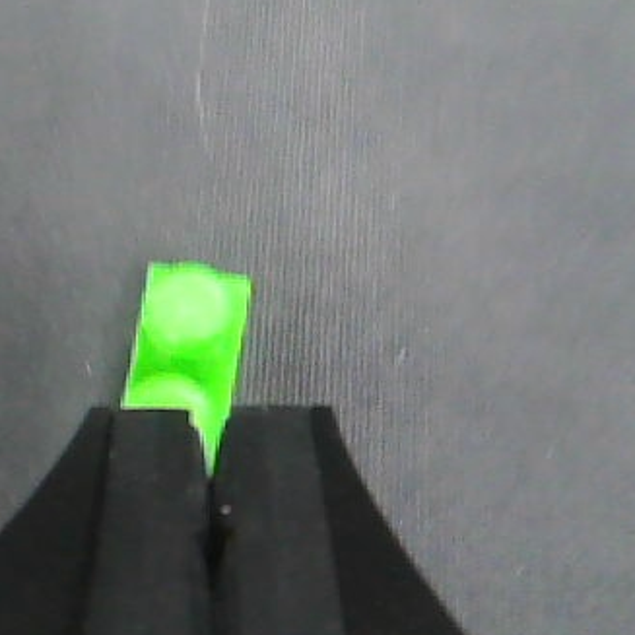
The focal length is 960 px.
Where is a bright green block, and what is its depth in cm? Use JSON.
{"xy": [197, 307], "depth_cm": 27.5}
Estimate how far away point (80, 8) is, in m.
0.354
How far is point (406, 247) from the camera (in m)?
0.319
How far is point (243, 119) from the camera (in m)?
0.337
